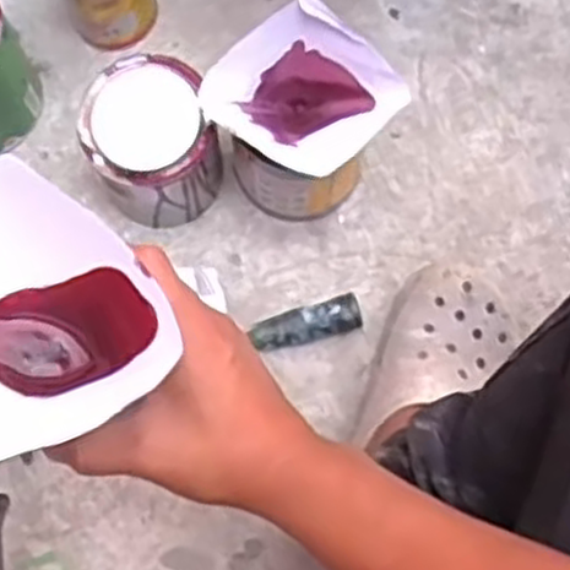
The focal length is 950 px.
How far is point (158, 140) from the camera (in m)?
0.69
